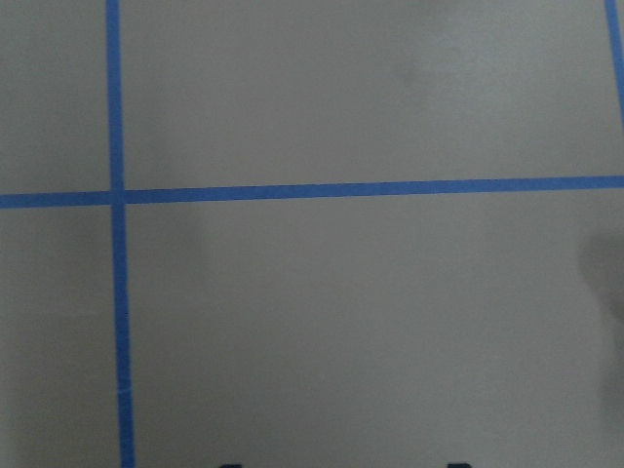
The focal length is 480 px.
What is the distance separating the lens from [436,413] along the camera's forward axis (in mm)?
352

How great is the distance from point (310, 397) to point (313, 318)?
0.06 meters

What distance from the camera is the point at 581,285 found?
14.62 inches

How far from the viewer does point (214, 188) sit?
352mm

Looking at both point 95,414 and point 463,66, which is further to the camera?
point 463,66

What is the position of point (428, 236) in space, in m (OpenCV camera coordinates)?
(0.057, 0.002, 0.363)

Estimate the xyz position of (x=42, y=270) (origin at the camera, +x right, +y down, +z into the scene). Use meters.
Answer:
(-0.220, 0.026, 0.336)

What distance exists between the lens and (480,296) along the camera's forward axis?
363 millimetres

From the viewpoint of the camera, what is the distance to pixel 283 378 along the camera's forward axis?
1.130ft

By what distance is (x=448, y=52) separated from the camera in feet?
1.24

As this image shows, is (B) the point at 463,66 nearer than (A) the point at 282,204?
No

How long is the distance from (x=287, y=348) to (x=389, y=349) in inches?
2.95

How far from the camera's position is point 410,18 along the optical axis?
1.242ft

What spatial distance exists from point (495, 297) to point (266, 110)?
0.23m

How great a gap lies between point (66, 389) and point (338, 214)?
22.8cm

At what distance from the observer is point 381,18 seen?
37.6 cm

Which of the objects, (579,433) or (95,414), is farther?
(579,433)

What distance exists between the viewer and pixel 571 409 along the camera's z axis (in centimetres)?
36.2

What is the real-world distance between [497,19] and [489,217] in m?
0.16

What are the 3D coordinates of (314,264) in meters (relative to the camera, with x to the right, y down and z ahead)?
(-0.029, 0.023, 0.353)

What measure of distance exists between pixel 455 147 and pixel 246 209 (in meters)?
0.17
